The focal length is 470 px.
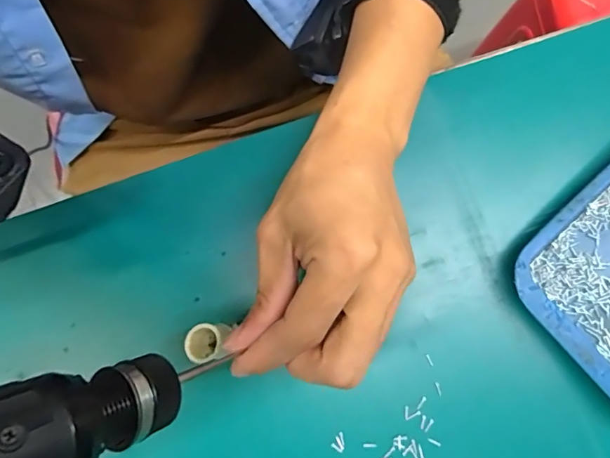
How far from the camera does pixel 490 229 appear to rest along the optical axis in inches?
10.98

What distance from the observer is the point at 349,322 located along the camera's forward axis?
7.78 inches

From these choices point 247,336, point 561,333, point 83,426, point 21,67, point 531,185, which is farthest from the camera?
point 21,67

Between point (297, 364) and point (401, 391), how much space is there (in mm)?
98

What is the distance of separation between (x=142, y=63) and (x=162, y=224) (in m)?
0.127

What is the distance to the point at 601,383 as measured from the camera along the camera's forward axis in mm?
239

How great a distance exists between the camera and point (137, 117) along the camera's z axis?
409mm

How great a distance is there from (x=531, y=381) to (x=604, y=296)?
6.6 centimetres

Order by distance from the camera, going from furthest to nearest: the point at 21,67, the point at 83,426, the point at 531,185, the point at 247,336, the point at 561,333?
the point at 21,67 > the point at 531,185 > the point at 561,333 > the point at 247,336 > the point at 83,426

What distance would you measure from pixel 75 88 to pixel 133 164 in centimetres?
18.5

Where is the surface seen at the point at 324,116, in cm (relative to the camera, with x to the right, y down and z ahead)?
(1.1, -5.7, 23.4)

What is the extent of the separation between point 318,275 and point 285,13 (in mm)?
178

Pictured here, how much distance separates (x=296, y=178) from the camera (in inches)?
8.48

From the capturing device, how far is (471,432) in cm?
27.1

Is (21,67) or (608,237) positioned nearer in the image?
(608,237)

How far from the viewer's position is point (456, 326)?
0.903 feet

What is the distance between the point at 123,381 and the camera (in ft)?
0.522

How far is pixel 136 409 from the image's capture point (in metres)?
0.158

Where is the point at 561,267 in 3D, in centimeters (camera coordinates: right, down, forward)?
(15.4, 2.3, 26.6)

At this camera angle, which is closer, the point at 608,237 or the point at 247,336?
the point at 247,336

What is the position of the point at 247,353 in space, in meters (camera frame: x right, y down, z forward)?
(-0.022, 0.052, 0.211)

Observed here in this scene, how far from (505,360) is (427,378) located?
0.156 feet

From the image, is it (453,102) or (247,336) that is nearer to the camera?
(247,336)
